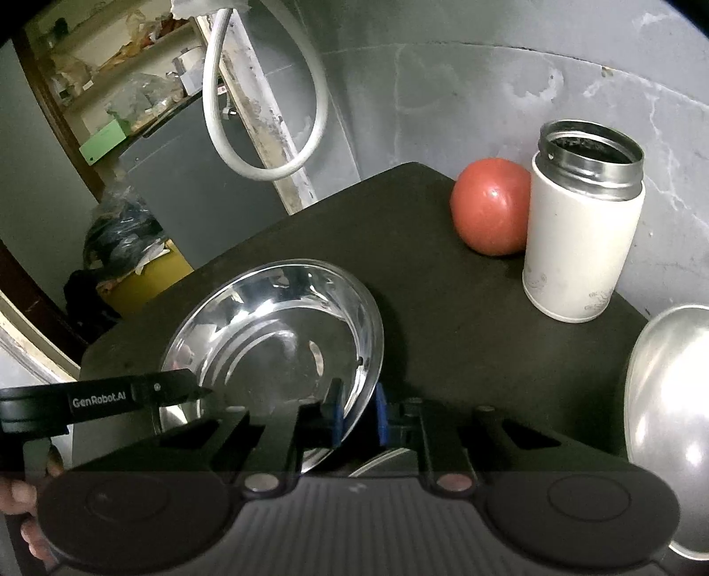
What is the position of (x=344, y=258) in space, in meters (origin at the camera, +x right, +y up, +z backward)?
(-0.014, 0.040, -0.269)

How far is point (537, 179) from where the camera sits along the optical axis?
134 millimetres

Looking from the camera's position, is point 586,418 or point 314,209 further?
point 314,209

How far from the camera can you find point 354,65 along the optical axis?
33.2 centimetres

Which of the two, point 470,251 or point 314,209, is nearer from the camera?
point 470,251

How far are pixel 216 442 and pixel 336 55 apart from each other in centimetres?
46.6

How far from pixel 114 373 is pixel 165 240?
1.254m

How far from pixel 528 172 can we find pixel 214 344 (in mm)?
242

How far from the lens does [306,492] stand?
5.3 centimetres

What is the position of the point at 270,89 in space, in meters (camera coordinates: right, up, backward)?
(-0.148, 0.351, -0.433)

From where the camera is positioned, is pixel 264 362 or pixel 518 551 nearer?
pixel 518 551

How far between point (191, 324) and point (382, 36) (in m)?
0.317

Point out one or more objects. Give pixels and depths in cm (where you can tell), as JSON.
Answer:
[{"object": "red tomato", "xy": [490, 206], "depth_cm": 18.5}, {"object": "open white flask", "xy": [581, 239], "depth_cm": 12.9}, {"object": "steel bowl", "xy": [669, 399]}, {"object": "shiny steel plate", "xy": [275, 346], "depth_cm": 20.4}]

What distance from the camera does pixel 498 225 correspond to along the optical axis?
186mm

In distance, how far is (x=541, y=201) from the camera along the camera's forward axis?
0.454 feet

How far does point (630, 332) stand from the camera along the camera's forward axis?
15.3 centimetres

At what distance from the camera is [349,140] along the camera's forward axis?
519 mm

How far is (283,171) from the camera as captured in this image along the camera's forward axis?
1.452 ft
